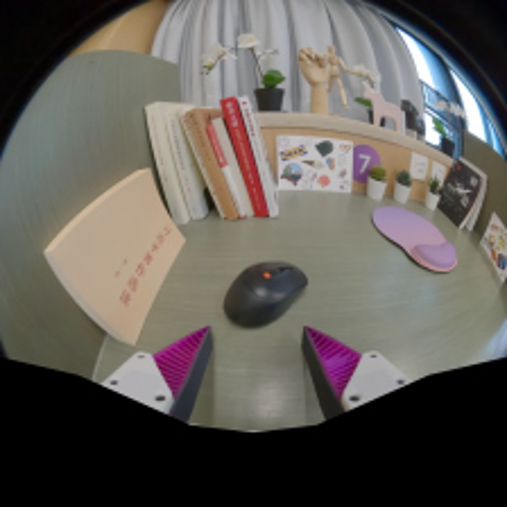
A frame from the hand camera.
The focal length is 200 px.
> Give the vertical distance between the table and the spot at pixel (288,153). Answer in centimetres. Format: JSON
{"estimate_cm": 10.1}
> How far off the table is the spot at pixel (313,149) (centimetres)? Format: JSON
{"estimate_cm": 11.4}
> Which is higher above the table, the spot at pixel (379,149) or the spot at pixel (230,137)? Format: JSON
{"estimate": "spot at pixel (230,137)"}
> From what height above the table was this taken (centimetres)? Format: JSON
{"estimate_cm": 19.8}
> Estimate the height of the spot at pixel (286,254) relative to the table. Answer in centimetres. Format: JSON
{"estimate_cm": 0.0}
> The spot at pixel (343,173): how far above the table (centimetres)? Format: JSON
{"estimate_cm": 5.5}
